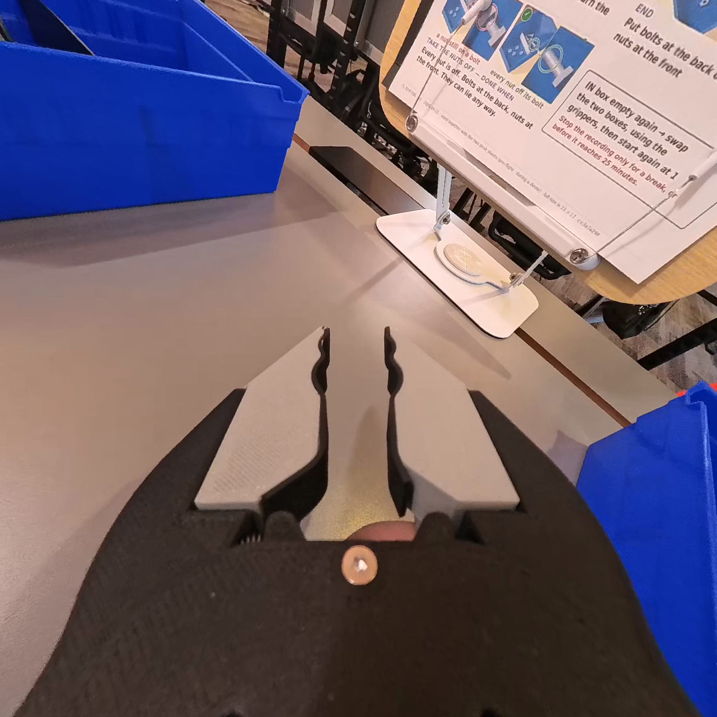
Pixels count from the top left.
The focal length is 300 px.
proximity winner point (31, 273) vs point (567, 148) = point (31, 273)
direct distance point (524, 66)–point (563, 151) = 72 millimeters
spatial distance point (567, 148) to point (14, 434) = 395 millimeters
point (14, 434) depth (from camera) = 146 millimeters
point (524, 66) distance to camera = 233 millimeters
depth at point (153, 149) = 230 millimeters
point (147, 616) depth estimate = 44 millimeters
